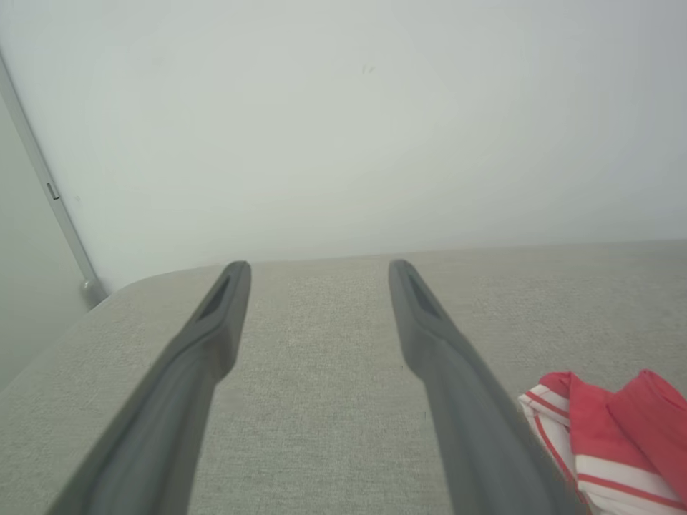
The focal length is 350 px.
Depth estimate for point 355,85, please. -> 578 mm.
How far from the camera would you say point 358,350 is? -> 317 mm.
Next: point 134,122 or point 302,420, which is closer to the camera? -> Point 302,420.
From where this photo was taken, how far away is point 358,214? -> 679 mm.
Compute the depth of point 564,310 in camera coordinates. -> 339 mm.
So how far is point 302,420 from point 355,85? -> 519 mm.
